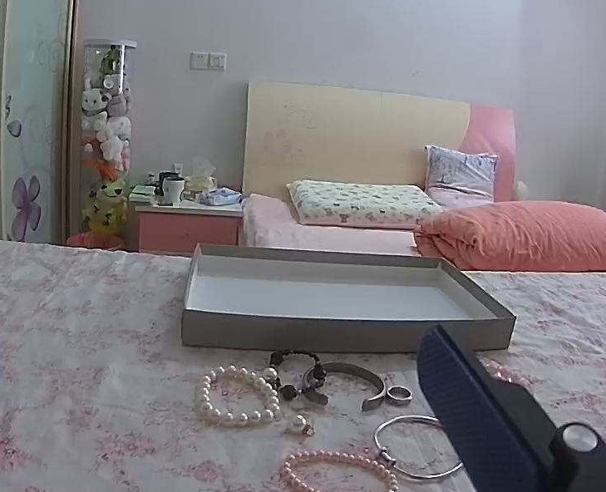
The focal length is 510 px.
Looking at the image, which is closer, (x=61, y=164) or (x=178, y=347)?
(x=178, y=347)

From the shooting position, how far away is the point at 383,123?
2.49 meters

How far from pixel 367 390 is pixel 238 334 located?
122mm

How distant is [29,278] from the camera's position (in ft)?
1.70

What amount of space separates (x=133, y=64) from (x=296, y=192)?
101.3 centimetres

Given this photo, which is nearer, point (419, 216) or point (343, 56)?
point (419, 216)

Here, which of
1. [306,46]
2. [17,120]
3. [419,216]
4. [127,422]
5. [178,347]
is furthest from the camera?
[306,46]

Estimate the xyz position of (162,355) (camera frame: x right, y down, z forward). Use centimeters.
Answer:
(-11.5, 9.4, 41.2)

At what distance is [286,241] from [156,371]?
4.791 feet

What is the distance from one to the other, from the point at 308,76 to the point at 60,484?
94.91 inches

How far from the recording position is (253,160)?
2.42 meters

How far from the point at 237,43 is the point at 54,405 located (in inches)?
90.75

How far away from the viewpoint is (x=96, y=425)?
30.7cm

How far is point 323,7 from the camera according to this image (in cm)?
236.1

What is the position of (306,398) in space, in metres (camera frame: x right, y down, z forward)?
(0.005, 0.117, 0.381)

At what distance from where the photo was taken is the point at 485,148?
2.61 m

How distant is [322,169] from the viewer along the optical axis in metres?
2.49

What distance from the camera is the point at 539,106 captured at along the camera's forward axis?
2718mm

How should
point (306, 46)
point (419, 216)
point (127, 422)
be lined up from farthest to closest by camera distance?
point (306, 46), point (419, 216), point (127, 422)

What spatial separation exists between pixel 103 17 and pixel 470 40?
6.381 feet

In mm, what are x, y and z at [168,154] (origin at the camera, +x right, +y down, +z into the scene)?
(-658, -446, 2422)

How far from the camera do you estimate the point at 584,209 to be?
161.4 centimetres

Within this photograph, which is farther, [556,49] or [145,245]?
[556,49]
